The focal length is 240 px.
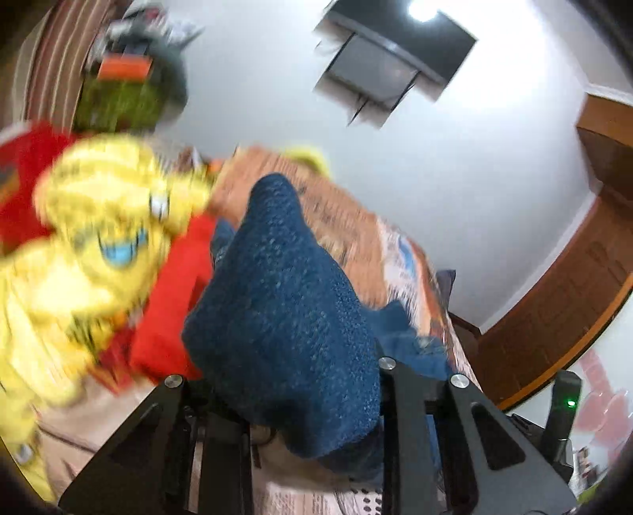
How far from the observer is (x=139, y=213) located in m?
0.258

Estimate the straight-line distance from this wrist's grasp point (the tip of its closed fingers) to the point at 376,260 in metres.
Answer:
0.434

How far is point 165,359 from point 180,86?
136.3cm

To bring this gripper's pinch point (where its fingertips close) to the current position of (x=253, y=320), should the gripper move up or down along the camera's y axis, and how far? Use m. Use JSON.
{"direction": "up", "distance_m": 0.020}

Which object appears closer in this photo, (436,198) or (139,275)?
(139,275)

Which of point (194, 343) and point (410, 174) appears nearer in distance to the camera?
point (194, 343)

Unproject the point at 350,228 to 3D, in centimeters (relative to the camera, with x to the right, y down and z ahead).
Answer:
(8.3, -6.7, 59.6)

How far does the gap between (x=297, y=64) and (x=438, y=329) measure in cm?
129.0

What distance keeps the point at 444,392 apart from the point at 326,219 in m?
0.510

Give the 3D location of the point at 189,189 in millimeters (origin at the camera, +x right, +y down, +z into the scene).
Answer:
(-218, -114, 367)

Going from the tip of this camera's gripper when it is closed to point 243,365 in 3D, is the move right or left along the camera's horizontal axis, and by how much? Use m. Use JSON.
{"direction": "left", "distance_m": 0.018}

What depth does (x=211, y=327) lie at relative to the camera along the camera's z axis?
5.6 centimetres

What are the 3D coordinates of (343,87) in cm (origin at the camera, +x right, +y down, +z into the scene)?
(13.4, -84.3, 100.8)

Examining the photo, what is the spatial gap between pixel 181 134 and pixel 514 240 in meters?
2.359

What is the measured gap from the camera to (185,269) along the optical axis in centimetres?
26.2

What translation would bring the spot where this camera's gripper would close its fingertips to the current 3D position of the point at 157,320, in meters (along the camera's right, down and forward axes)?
(-0.164, 0.032, 0.075)

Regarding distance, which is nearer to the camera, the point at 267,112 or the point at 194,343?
the point at 194,343

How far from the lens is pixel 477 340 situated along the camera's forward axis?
1.819m

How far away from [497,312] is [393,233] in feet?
6.177

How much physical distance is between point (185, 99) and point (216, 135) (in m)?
0.313

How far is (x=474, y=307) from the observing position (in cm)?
171.6

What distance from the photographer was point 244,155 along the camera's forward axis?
465 mm

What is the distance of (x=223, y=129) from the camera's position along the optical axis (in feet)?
3.797

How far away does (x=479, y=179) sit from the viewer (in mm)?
1170

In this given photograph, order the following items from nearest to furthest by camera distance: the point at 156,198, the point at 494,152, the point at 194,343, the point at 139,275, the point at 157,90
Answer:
the point at 194,343 → the point at 139,275 → the point at 156,198 → the point at 157,90 → the point at 494,152

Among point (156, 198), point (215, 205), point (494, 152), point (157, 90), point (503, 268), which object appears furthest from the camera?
point (503, 268)

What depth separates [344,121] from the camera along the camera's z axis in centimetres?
110.8
